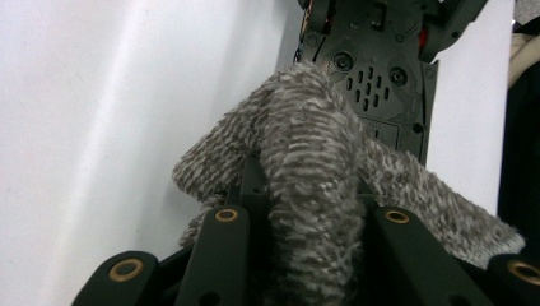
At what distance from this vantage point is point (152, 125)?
0.150m

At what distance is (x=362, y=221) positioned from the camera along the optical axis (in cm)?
7.2

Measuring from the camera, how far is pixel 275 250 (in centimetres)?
7.2

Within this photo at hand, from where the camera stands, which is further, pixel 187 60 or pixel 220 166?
pixel 187 60

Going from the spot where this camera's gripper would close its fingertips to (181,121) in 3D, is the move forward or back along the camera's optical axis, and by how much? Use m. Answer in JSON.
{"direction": "forward", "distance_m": 0.038}

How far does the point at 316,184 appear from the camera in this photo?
0.069 metres

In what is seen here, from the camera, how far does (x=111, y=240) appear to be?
0.142m

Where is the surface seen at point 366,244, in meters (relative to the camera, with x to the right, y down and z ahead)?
(0.025, 0.023, 0.071)

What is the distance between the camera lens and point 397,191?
3.70 inches

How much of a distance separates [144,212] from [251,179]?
9.0 centimetres

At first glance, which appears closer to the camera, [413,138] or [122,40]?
[413,138]

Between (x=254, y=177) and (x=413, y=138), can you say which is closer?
(x=254, y=177)

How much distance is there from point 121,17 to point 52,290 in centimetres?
14.8

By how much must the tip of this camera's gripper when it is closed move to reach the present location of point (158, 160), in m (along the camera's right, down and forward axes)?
(-0.070, -0.004, 0.035)

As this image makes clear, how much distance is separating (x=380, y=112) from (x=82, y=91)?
0.497 ft

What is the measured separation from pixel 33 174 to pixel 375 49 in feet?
0.582

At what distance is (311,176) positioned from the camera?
0.070 meters

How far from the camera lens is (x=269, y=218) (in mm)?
74

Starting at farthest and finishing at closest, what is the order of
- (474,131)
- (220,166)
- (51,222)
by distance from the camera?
(474,131), (51,222), (220,166)

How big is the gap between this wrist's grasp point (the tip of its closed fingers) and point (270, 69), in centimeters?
7.2

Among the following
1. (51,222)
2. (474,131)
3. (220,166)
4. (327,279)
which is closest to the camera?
(327,279)

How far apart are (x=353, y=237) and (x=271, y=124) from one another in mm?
39

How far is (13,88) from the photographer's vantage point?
14.5 centimetres

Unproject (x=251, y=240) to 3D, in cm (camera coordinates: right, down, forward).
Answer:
(-0.5, 2.2, 6.9)

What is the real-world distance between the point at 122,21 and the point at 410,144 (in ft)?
0.529

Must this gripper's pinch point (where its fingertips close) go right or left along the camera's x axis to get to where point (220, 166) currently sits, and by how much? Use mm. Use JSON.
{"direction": "left", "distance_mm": 27}

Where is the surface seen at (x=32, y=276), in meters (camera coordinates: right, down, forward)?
(-0.119, 0.062, 0.138)
